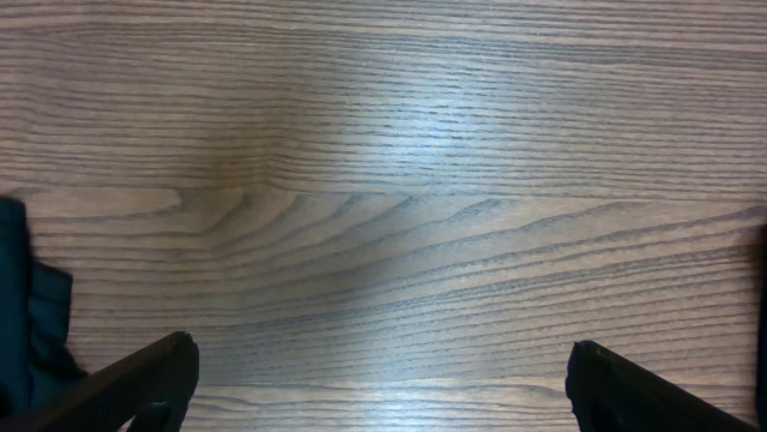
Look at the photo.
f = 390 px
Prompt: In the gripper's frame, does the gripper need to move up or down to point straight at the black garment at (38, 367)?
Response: down

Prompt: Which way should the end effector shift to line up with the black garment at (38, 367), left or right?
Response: left

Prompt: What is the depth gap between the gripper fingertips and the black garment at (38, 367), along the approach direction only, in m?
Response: approximately 0.09 meters

